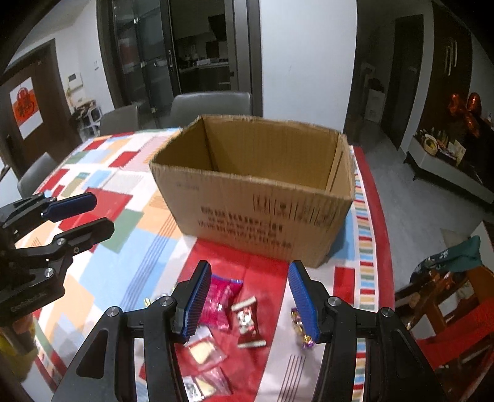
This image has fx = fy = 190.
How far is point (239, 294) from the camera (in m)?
0.247
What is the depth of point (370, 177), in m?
0.396
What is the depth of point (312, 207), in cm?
17.0
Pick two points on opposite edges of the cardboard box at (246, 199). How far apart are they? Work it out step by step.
Actual span: about 20.0 cm
Edge pixels: (235, 248), (266, 119)
Apparent span = sqrt((266 - 235)^2 + (248 - 119)^2) = 133 px
